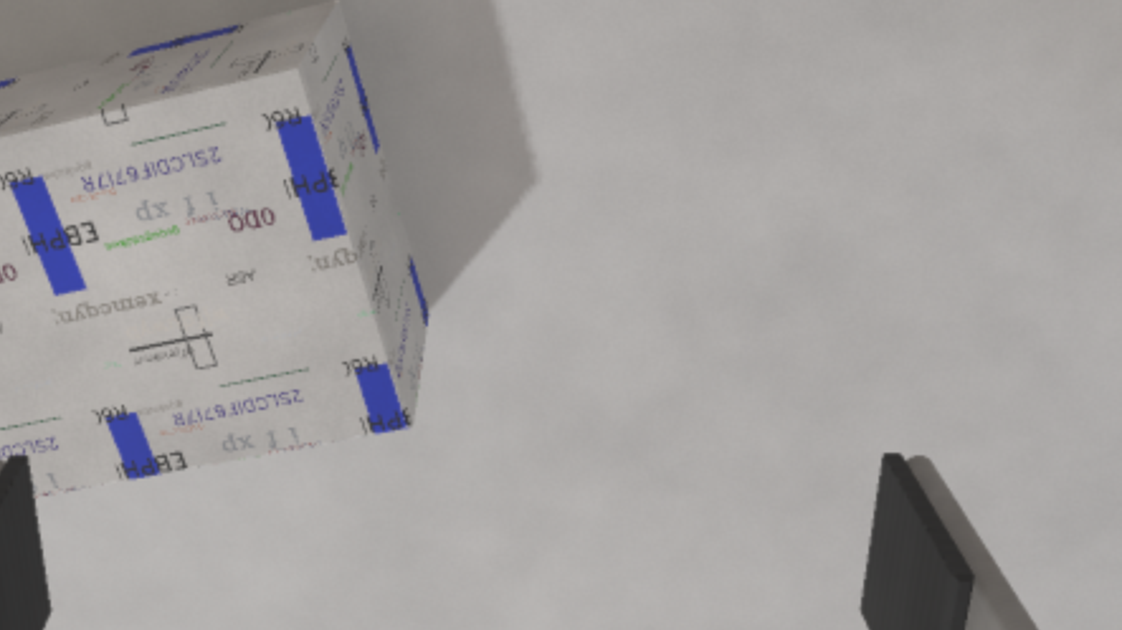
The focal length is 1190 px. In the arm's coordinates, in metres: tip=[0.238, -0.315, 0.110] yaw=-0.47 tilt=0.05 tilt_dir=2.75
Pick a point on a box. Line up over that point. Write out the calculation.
Box: pixel (130, 259)
Going straight down, the gripper lands at: (488, 85)
Gap right in the picture ≈ -0.071 m
Gap up in the picture ≈ -0.021 m
Picture right, in the arm's axes = (cos(yaw), sin(yaw)) = (cos(-0.47), sin(-0.47)) = (0.892, -0.453)
Picture up, in the arm's axes = (-sin(yaw), cos(yaw)) = (0.453, 0.892)
Move = gap right × picture right + gap up × picture up = -0.071 × (0.892, -0.453) + (-0.021) × (0.453, 0.892) = (-0.073, 0.013) m
Goal = tip + move = (0.238, -0.315) + (-0.073, 0.013) = (0.165, -0.302) m
Length of the move = √((-0.073)² + 0.013²) = 0.074 m
Lined up before moving (within 0.02 m)? 0.074 ≥ 0.02, so no
